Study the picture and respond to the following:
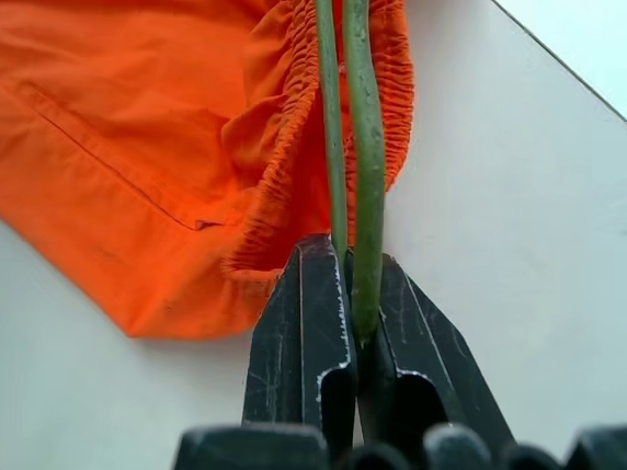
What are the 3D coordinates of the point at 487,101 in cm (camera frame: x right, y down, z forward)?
(11.0, -8.5, 27.3)

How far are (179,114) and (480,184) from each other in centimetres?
17.4

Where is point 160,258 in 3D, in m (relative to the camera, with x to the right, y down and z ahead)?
(-0.073, 0.011, 0.207)

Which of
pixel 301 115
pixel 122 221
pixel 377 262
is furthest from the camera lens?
pixel 122 221

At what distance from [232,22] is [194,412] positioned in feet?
0.714

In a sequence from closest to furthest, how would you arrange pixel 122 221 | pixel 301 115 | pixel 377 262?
pixel 377 262 < pixel 301 115 < pixel 122 221

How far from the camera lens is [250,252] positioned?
0.113 metres

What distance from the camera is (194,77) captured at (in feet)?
0.783

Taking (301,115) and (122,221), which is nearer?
(301,115)

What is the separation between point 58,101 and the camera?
223mm

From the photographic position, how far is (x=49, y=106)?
0.221 meters

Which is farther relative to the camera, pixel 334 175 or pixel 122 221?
pixel 122 221

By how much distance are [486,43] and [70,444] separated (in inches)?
12.82

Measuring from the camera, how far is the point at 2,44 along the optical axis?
0.743ft

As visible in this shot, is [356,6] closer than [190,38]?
Yes

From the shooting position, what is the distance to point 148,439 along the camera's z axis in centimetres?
19.8

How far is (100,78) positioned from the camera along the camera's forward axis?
22.7 centimetres

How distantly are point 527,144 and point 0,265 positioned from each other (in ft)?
1.001

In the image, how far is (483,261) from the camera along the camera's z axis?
240mm

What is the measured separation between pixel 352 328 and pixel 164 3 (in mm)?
255

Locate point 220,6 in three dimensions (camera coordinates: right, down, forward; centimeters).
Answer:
(-5.5, -13.7, 25.4)

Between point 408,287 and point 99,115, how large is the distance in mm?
209

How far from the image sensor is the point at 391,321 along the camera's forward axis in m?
0.065
